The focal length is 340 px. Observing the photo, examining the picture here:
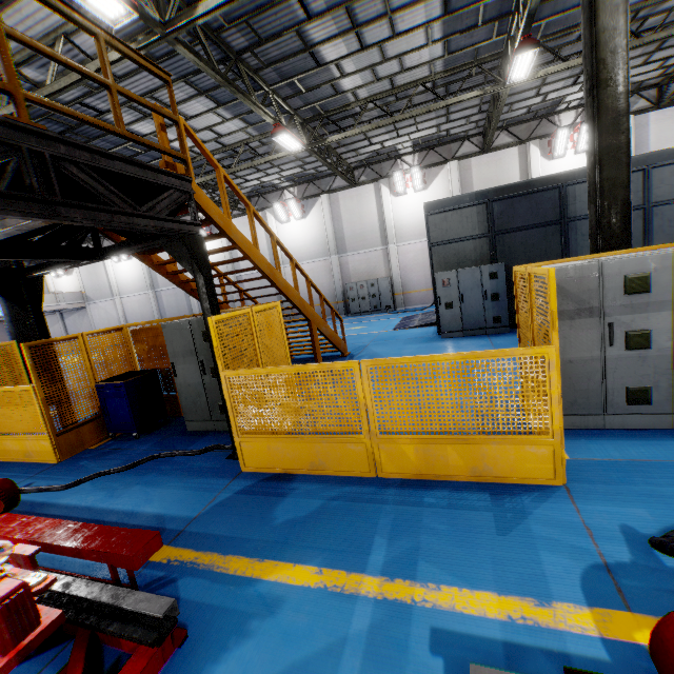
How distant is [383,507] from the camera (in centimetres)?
363

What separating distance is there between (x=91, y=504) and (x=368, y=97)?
589 inches

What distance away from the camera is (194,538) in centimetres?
362

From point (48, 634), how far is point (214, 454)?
313 cm

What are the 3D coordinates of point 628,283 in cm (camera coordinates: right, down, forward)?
(345, -63, 400)

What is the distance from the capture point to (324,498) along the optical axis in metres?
3.94

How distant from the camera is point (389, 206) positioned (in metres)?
20.5

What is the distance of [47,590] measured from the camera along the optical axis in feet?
9.01

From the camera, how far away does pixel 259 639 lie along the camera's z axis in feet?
8.04

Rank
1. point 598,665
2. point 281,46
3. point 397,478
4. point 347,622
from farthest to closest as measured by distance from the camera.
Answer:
1. point 281,46
2. point 397,478
3. point 347,622
4. point 598,665

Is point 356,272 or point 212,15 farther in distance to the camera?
point 356,272

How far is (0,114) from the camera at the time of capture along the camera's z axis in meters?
8.90

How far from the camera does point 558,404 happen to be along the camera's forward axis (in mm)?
3416

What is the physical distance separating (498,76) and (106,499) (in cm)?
1723

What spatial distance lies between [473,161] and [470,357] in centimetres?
1936

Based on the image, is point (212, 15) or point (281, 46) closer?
point (212, 15)

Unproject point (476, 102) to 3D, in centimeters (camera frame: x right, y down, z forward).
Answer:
(619, -1040, 1496)

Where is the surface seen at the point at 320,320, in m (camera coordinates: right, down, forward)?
(-0.45, -0.45, 9.39)

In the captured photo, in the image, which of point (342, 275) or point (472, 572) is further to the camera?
point (342, 275)

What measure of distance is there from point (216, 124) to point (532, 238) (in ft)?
40.2

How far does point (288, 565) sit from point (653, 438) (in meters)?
4.46

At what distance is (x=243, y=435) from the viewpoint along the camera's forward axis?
4.73 meters

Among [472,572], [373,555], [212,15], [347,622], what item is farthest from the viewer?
[212,15]
